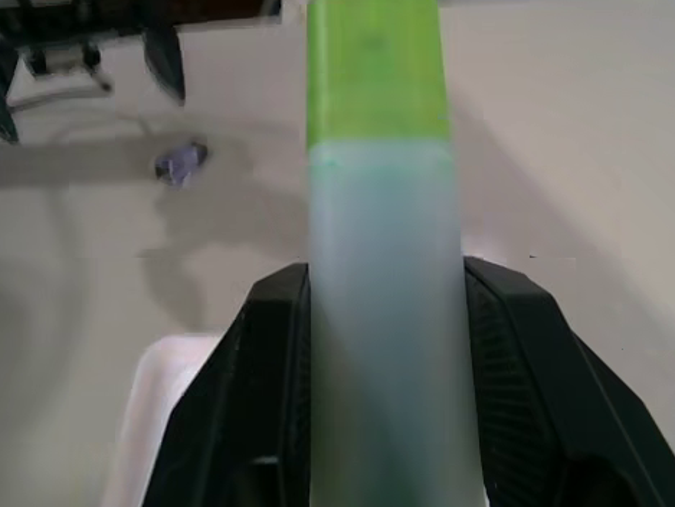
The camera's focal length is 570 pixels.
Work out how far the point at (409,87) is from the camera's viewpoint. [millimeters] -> 93
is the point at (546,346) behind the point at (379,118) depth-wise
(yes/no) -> No.
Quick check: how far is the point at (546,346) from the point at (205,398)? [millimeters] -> 40
